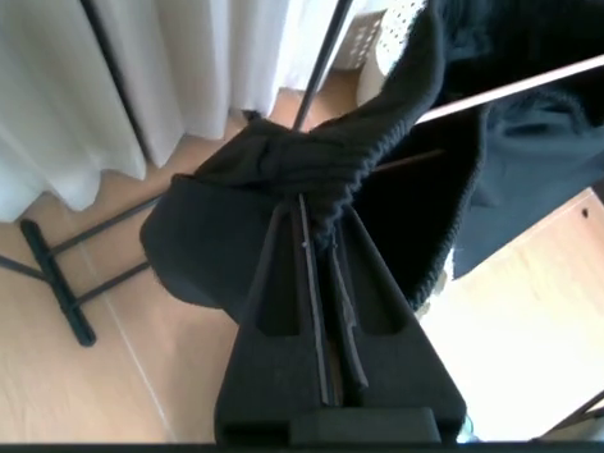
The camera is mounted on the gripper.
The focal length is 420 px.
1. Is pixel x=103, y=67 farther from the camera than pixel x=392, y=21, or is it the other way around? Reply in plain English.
Out of pixel x=103, y=67 and pixel x=392, y=21, the one further from the camera is pixel x=392, y=21.
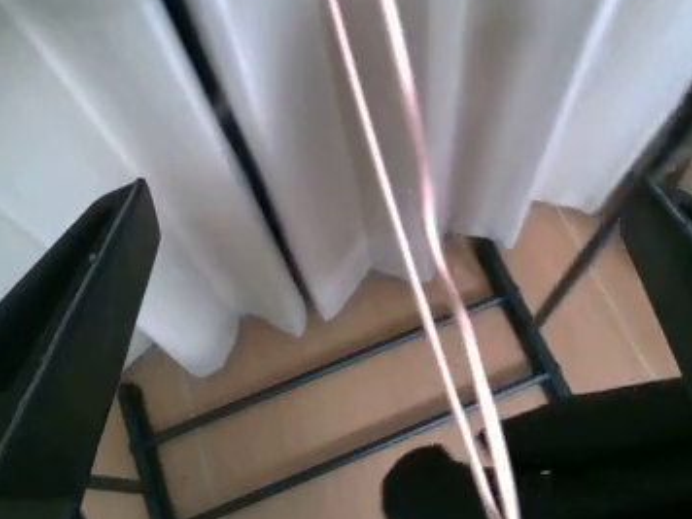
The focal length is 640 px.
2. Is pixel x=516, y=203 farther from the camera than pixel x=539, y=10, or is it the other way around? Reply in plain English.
Out of pixel x=516, y=203 and pixel x=539, y=10, the one further from the camera is pixel x=516, y=203.
